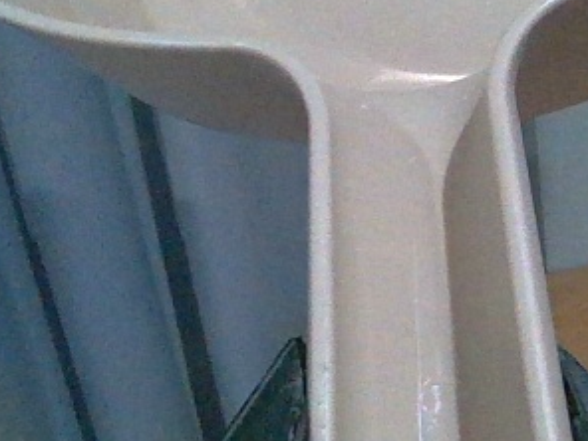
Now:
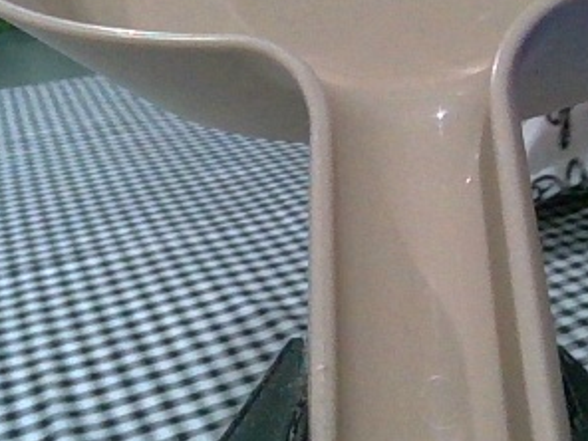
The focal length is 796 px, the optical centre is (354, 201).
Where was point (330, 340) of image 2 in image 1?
moved
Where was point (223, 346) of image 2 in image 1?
out of view
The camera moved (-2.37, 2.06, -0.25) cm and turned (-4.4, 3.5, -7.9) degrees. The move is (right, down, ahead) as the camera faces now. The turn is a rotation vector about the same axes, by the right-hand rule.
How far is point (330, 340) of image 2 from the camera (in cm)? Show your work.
Match in image 1: it moved, so can't triangulate
Depth by eye ≈ 8.8 cm
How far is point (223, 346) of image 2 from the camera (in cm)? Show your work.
Match in image 1: out of view, so can't triangulate
Depth by eye ≈ 64.8 cm
